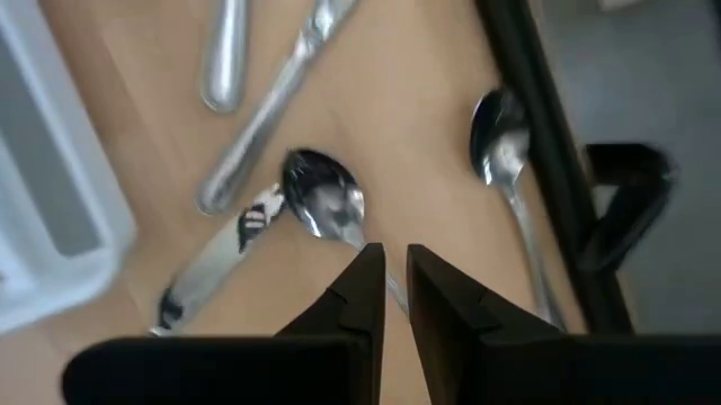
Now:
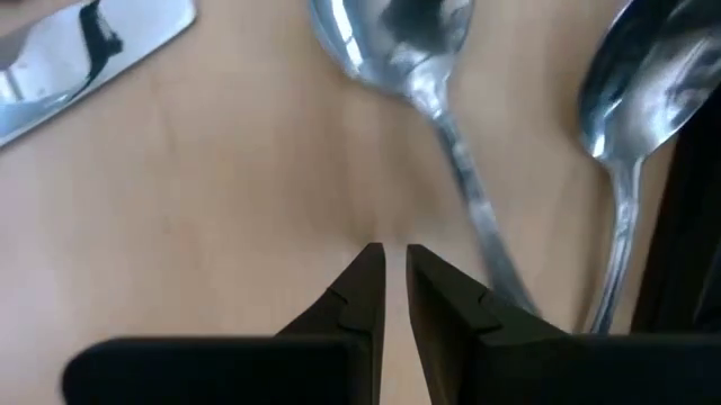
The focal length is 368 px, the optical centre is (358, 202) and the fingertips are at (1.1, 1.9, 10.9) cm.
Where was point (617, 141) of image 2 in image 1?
[497, 174]
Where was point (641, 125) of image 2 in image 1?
[505, 164]
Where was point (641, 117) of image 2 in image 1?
[503, 160]
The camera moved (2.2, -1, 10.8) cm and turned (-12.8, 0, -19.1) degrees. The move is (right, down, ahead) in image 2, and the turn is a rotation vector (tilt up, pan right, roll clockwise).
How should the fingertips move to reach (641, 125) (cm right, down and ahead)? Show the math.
Same point in image 1: (505, 164)
Lens distortion: small
Corrected for the turn = (505, 164) rotated by (12.8, 0, 19.1) degrees = (528, 132)
Shift in x = 528 - 641 = -113 px
Pixels from centre = 528 - 358 = 170 px
Depth = (focal length × move right - pixels from centre × move ahead) / shift = (368 × 2.2 - 170 × 10.8) / (-113) = (809.6 - 1836) / (-113) = -1026.4 / (-113) = 9.1 cm
Right of the camera = (x - centre x) × depth / focal length = (641 - 358) × 9.1 / 368 = 7.0 cm
Down from the camera = (y - centre y) × depth / focal length = (125 - 202) × 9.1 / 368 = -1.9 cm
From the fingertips = (right, down, depth) - fingertips = (7.0, -1.9, 9.1) - (1.1, 1.9, 10.9) = (5.9, -3.8, -1.8) cm
Between the fingers? no
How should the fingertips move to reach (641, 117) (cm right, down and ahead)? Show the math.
Same point in image 1: (503, 160)
Lens distortion: small
Corrected for the turn = (503, 160) rotated by (12.8, 0, 19.1) degrees = (528, 128)
Shift in x = 528 - 641 = -113 px
Pixels from centre = 528 - 358 = 170 px
Depth = (focal length × move right - pixels from centre × move ahead) / shift = (368 × 2.2 - 170 × 10.8) / (-113) = (809.6 - 1836) / (-113) = -1026.4 / (-113) = 9.1 cm
Right of the camera = (x - centre x) × depth / focal length = (641 - 358) × 9.1 / 368 = 7.0 cm
Down from the camera = (y - centre y) × depth / focal length = (117 - 202) × 9.1 / 368 = -2.1 cm
From the fingertips = (right, down, depth) - fingertips = (7.0, -2.1, 9.1) - (1.1, 1.9, 10.9) = (5.9, -4.0, -1.8) cm
Between the fingers? no
